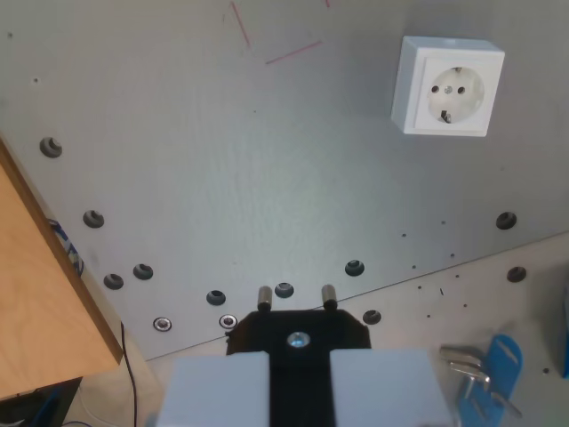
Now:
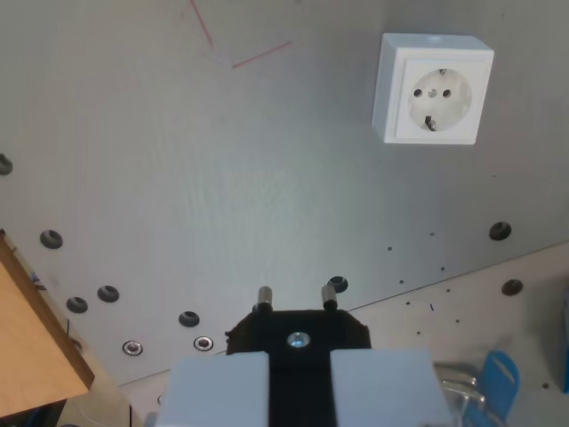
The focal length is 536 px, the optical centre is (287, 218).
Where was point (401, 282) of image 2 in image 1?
[413, 267]
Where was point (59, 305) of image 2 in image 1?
[96, 281]
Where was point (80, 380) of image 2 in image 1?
[111, 355]
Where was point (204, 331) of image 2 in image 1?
[229, 309]
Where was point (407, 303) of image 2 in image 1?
[419, 287]
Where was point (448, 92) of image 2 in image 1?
[462, 89]
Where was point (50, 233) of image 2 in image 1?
[92, 214]
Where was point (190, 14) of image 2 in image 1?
[231, 15]
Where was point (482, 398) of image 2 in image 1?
[487, 379]
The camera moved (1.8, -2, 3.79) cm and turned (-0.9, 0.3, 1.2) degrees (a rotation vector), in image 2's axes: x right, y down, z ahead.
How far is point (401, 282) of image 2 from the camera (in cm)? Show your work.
In image 1: (413, 267)
Lens distortion: small
With the camera's turn undone = (413, 267) rotated by (0.9, -0.3, -1.2) degrees = (411, 256)
Disparity in y = 256 - 282 = -26 px
Pixels from centre = 256 - 218 = 38 px
Depth = (focal length × move down - pixels from centre × move ahead) / disparity = (536 × (-2) - 38 × 3.79) / (-26) = (-1072 - 144.02) / (-26) = -1216.02 / (-26) = 46.8 cm
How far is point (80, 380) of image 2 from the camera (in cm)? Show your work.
In image 1: (111, 355)
Lens distortion: small
With the camera's turn undone = (111, 355) rotated by (0.9, -0.3, -1.2) degrees = (111, 350)
Disparity in x = 111 - 80 = 31 px
Pixels from centre = 111 - 287 = -176 px
Depth = (focal length × move right - pixels from centre × move ahead) / disparity = (536 × 1.8 - (-176) × 3.79) / 31 = (964.8 - (-667.04)) / 31 = 1631.84 / 31 = 52.6 cm
